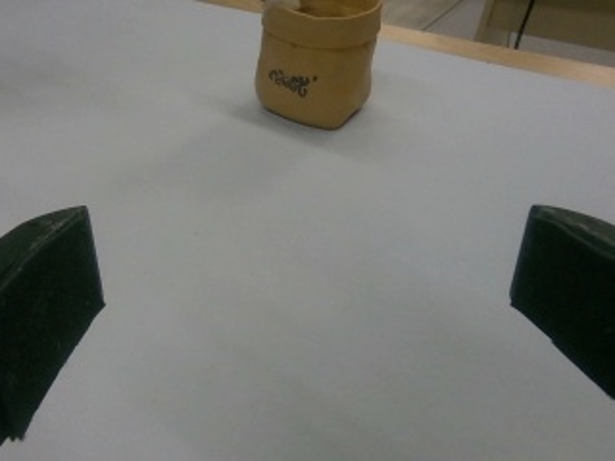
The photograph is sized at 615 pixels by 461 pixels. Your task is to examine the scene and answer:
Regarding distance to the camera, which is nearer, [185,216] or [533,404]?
[533,404]

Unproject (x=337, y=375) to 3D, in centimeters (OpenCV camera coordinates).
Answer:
(1.2, 5.8, 16.9)

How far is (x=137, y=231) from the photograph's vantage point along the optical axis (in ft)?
0.740

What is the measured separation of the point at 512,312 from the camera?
19.1 cm

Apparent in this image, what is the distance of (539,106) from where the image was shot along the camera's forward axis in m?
0.331

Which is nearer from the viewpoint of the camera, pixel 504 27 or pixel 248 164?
pixel 248 164

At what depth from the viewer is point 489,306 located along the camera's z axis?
193 millimetres

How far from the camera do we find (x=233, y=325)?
18.5 centimetres

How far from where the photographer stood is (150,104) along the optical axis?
0.326 m

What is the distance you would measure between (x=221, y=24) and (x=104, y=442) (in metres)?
0.440

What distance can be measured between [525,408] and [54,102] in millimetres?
375

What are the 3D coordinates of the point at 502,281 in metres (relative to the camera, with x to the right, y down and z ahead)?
(0.092, 0.024, 0.204)

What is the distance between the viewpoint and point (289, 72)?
0.281 meters

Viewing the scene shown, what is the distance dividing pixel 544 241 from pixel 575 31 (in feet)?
5.304

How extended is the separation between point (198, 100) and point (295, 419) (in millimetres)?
263

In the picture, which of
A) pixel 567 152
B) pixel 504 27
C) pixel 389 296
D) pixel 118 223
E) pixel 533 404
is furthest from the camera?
pixel 504 27

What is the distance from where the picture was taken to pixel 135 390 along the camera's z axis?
16.2 cm

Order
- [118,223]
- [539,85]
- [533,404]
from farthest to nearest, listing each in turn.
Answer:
[539,85], [118,223], [533,404]

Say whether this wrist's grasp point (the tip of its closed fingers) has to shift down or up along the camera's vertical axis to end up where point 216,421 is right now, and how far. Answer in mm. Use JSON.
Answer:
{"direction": "down", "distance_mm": 65}

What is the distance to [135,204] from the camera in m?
0.241

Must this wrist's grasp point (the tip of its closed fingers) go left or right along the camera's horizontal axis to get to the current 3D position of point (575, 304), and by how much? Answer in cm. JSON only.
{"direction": "right", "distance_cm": 4.4}

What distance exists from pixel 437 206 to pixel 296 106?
0.398 ft

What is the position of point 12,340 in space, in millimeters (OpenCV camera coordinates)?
(-44, 16, 59)

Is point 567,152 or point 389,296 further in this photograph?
point 567,152

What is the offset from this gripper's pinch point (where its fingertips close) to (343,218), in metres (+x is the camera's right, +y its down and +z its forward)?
(0.019, -0.013, 0.123)

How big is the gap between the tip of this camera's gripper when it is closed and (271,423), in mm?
79

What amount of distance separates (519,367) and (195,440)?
0.422 feet
